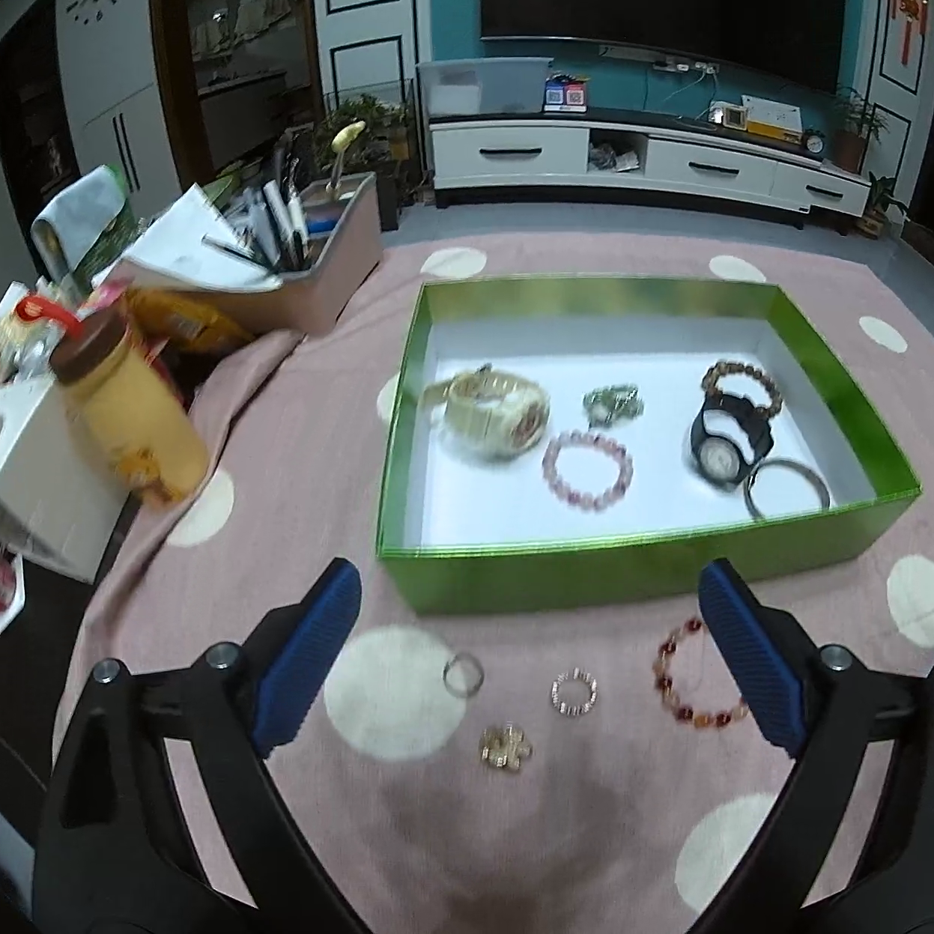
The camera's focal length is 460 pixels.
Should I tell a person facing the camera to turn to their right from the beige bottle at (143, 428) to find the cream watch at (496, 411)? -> No
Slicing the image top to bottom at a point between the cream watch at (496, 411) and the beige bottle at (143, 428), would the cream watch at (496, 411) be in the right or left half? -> Right
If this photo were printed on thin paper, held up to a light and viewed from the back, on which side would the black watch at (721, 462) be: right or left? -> Left
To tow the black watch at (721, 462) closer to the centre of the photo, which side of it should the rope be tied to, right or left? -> Left
